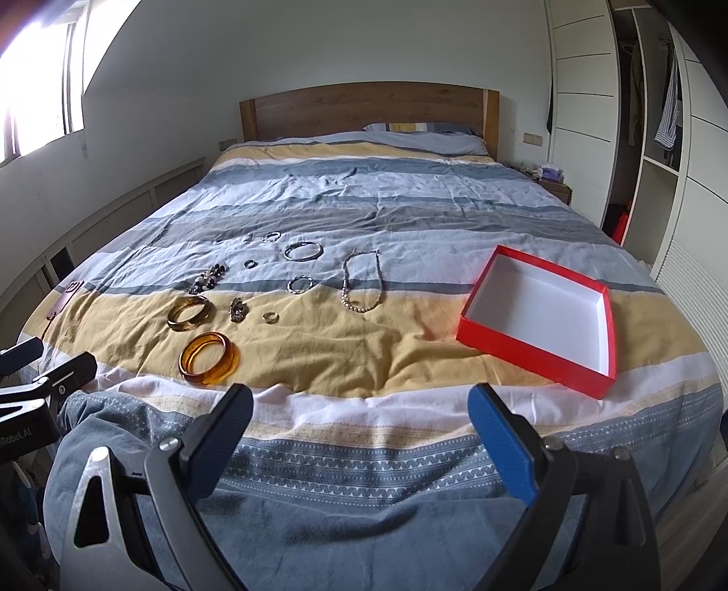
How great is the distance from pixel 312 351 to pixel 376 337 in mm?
76

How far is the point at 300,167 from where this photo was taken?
120.3cm

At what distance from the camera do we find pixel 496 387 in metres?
0.249

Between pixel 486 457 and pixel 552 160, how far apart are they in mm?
2335

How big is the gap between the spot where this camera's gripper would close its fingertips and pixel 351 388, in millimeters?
159

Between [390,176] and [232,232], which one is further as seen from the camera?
[390,176]

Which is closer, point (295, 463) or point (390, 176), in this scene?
point (295, 463)

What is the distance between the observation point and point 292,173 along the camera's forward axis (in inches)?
43.54

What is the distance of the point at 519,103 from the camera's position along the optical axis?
4.598 feet

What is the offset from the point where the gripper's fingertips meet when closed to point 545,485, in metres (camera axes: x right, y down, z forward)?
(0.045, 0.008, -0.082)

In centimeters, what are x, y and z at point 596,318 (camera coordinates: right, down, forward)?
(36.7, 1.8, 31.8)

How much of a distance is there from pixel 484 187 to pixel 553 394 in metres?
0.856

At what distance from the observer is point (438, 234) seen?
1.762ft

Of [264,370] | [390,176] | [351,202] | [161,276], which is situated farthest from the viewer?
[390,176]

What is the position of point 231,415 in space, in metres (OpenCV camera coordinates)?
(-0.045, 0.039, 0.086)

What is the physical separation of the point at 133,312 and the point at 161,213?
69.3 centimetres

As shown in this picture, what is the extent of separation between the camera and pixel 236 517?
6.06 inches

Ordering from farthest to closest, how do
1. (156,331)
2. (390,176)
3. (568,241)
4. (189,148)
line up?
(189,148) → (390,176) → (568,241) → (156,331)

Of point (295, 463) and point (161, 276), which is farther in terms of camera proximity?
point (161, 276)

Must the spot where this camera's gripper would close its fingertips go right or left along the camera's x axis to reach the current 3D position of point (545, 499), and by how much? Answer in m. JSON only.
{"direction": "right", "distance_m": 0.042}

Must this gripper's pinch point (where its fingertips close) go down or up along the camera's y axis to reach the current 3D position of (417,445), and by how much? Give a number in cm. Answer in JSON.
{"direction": "down", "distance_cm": 8.4}

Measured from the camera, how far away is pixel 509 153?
65.72 inches

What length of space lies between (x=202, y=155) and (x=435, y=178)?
203.2 centimetres

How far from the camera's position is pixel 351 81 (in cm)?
147.7

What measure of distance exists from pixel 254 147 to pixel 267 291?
4.886ft

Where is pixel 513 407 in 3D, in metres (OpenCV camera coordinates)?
(0.150, 0.099, 0.231)

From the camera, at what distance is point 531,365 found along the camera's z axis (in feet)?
0.867
